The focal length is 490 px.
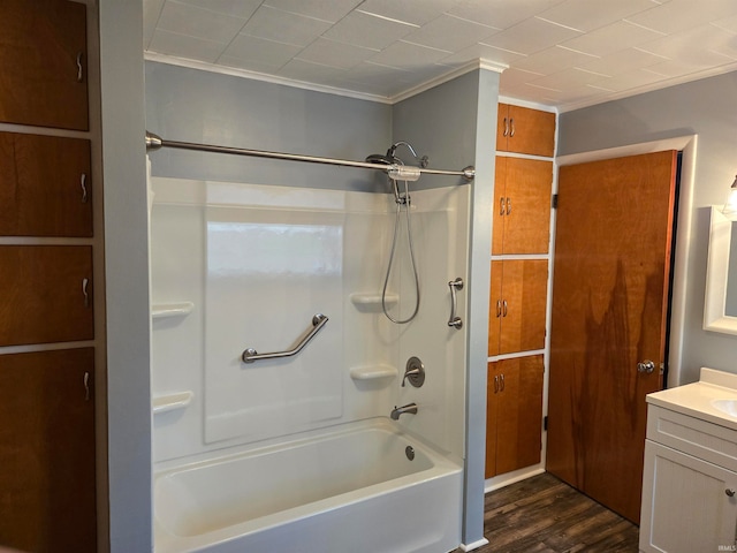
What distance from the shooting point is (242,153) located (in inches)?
71.7

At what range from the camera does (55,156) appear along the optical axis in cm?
172

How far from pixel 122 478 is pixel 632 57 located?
2.61m

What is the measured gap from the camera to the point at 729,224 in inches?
91.2

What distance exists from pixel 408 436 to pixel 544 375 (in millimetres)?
1014

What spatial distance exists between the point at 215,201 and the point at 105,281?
90 cm

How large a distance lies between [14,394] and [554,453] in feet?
9.63

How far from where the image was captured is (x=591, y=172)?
287 centimetres

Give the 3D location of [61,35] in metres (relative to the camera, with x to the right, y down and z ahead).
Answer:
(-1.06, -0.84, 1.70)

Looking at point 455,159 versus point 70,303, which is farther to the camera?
point 455,159

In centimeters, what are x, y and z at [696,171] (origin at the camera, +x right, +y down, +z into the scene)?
(161, -52, 242)

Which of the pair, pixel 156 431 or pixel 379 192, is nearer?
pixel 156 431

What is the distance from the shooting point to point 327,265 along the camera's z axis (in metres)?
2.72

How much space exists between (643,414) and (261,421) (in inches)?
80.0

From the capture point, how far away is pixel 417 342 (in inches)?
108

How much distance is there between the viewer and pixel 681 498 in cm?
212

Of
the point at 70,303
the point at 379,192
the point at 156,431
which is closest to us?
the point at 70,303

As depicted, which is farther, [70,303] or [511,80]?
[511,80]

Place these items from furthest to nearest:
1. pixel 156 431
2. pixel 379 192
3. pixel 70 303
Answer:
pixel 379 192, pixel 156 431, pixel 70 303

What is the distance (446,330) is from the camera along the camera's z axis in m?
2.53

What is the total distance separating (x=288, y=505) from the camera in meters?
2.59

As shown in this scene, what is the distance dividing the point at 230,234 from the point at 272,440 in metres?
1.13

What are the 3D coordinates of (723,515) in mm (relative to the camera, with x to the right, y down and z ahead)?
(1420, 955, 1963)
